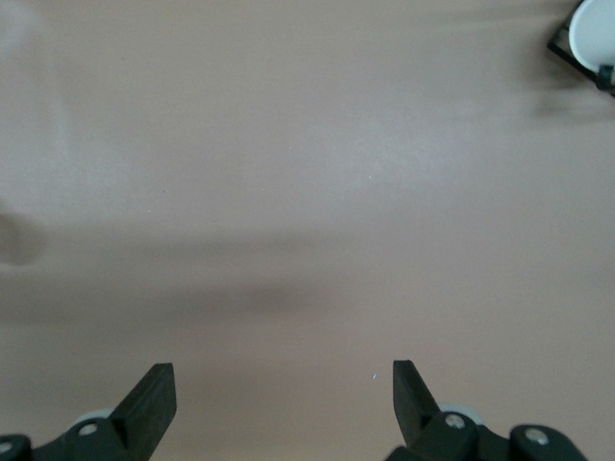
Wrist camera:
depth at pixel (298, 327) (centimeters): 59
depth at pixel (315, 146) (centimeters): 55
depth at pixel (141, 162) (centimeters): 57
